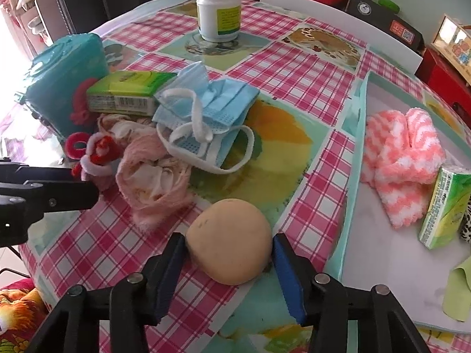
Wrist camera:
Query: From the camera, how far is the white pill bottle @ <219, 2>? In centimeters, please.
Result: Approx. 19.0 cm
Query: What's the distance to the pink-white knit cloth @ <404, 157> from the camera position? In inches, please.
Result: Approx. 4.5 in
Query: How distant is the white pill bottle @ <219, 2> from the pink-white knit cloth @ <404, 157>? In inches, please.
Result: Approx. 10.0 in
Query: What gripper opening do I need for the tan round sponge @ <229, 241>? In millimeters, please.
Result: Approx. 46 mm
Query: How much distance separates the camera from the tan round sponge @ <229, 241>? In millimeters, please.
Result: Approx. 110 mm
